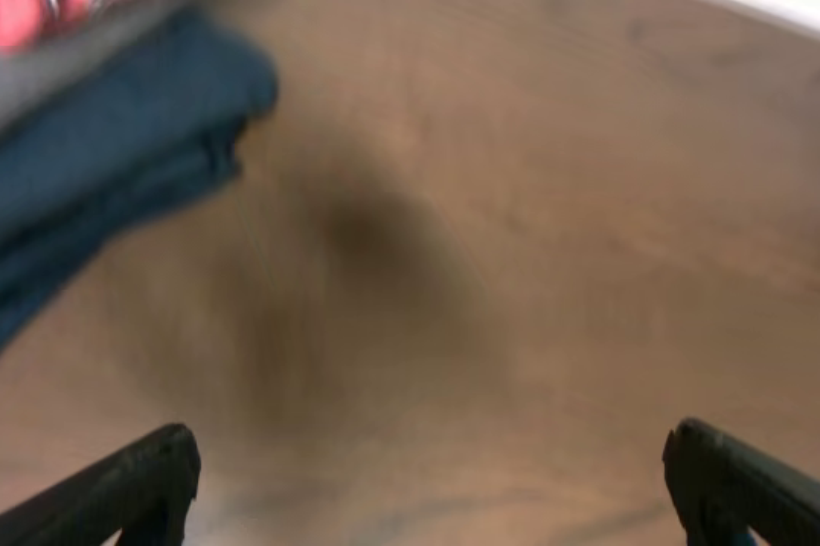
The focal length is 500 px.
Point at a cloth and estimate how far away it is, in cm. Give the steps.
Pixel: (122, 151)
Edge pixels: (25, 124), (112, 234)
Apparent span = sqrt((112 - 25)^2 + (234 - 124)^2) = 140 px
Actual span ≈ 7.0 cm
Depth = focal length * actual span / apparent span = 500 * 7.0 / 140 = 25.0 cm
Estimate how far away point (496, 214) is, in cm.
36.3
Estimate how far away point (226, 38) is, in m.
0.302
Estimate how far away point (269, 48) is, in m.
0.359
